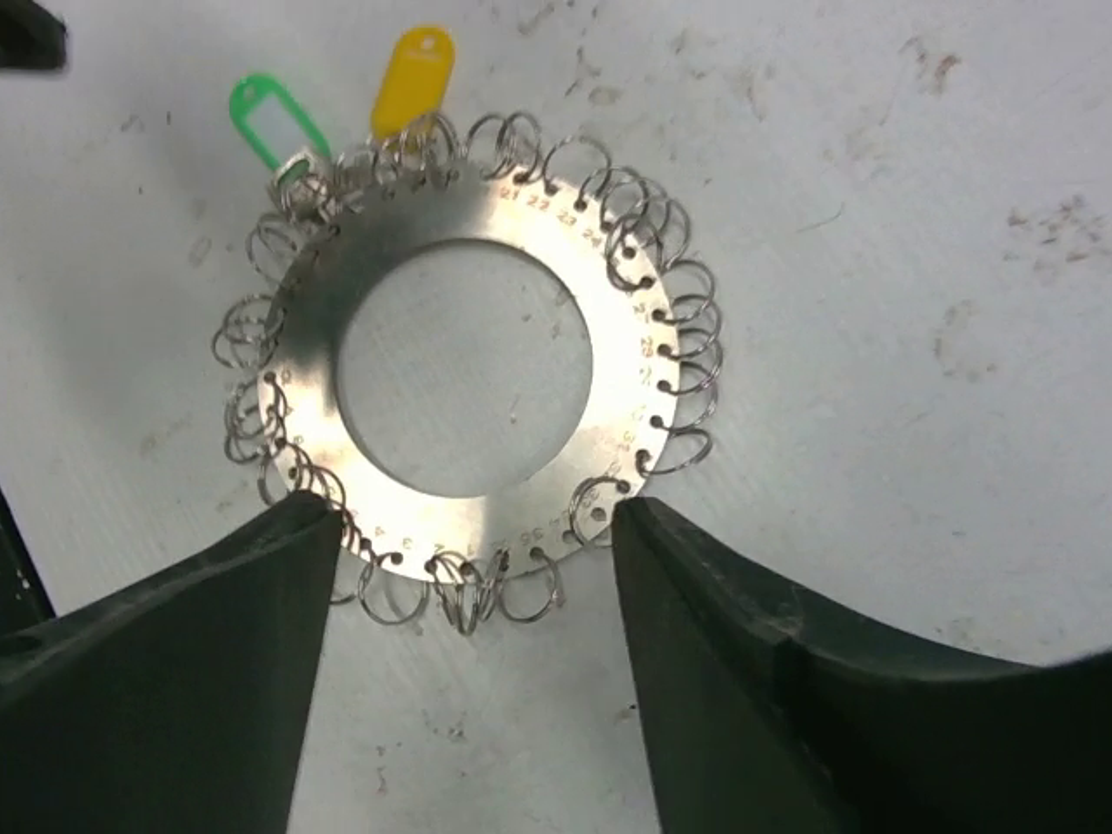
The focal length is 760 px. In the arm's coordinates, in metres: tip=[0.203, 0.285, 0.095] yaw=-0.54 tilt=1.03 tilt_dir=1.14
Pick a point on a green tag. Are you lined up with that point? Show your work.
Green tag: at (270, 120)
Going straight down, the gripper lands at: (528, 515)
Gap right in the image ~ -0.094 m
Gap up in the image ~ 0.144 m
Image right, in the arm's axes = (cos(yaw), sin(yaw)) = (cos(-0.54), sin(-0.54)) = (0.858, -0.514)
Image up, in the arm's axes = (-sin(yaw), cos(yaw)) = (0.514, 0.858)
Move = gap right * image right + gap up * image up = -0.094 * (0.858, -0.514) + 0.144 * (0.514, 0.858) = (-0.007, 0.172) m
Goal = tip + move = (0.203, 0.285) + (-0.007, 0.172) = (0.196, 0.457) m
Distance to move = sqrt((-0.007)**2 + 0.172**2) = 0.172 m
Lined up (within 0.02 m)? 0.172 >= 0.02, so no
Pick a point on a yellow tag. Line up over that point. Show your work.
Yellow tag: at (419, 70)
Going straight down, the gripper lands at: (528, 515)
Gap right in the image ~ -0.039 m
Gap up in the image ~ 0.158 m
Image right, in the arm's axes = (cos(yaw), sin(yaw)) = (cos(-0.54), sin(-0.54)) = (0.858, -0.514)
Image up, in the arm's axes = (-sin(yaw), cos(yaw)) = (0.514, 0.858)
Move = gap right * image right + gap up * image up = -0.039 * (0.858, -0.514) + 0.158 * (0.514, 0.858) = (0.048, 0.156) m
Goal = tip + move = (0.203, 0.285) + (0.048, 0.156) = (0.251, 0.441) m
Distance to move = sqrt(0.048**2 + 0.156**2) = 0.163 m
Lined up to begin with (within 0.02 m)? 0.163 >= 0.02, so no
